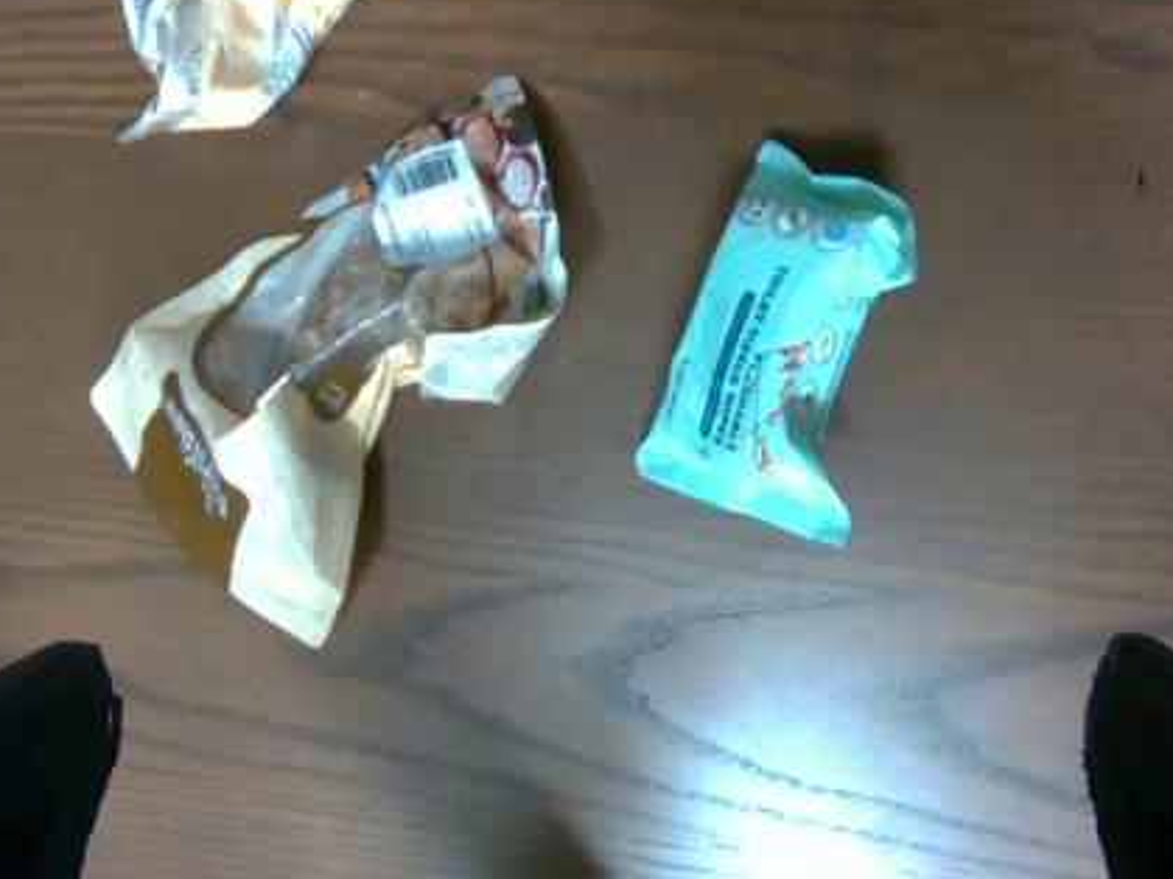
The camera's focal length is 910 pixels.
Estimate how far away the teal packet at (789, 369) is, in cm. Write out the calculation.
Real size ≈ 11.3 cm
Edge pixels: (735, 511), (861, 181)
Size in the image = √((861 − 735)² + (511 − 181)²) = 353 px
Distance from the camera = focal length × real size / size in the image = 910 × 11.3 / 353 = 29.1 cm
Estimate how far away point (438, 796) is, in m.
0.363
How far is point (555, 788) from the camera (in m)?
0.352
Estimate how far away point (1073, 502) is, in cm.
30.7
